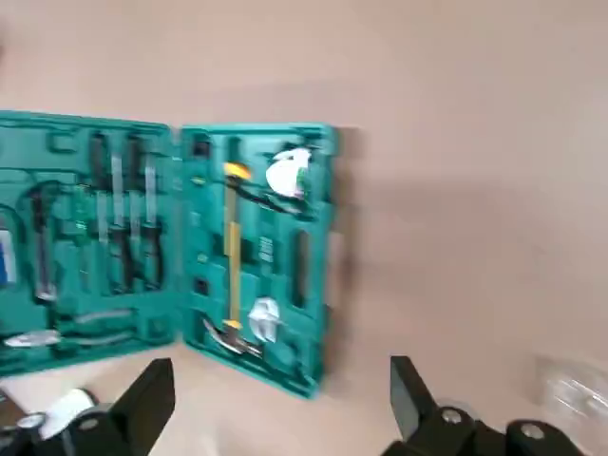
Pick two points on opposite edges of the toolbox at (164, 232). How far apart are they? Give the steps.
Real size ≈ 34.8 cm
Edges: (160, 345), (168, 126)
Apparent size = √((168 - 160)² + (345 - 126)²) = 219 px
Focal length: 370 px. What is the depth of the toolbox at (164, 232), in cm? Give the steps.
Distance from the camera = focal length · real size / apparent size = 370 · 34.8 / 219 = 58.8 cm
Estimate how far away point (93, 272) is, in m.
0.525
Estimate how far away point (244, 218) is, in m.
0.501
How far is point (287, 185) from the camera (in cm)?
45.6
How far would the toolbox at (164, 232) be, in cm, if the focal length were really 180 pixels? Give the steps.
Distance from the camera = focal length · real size / apparent size = 180 · 34.8 / 219 = 28.6 cm
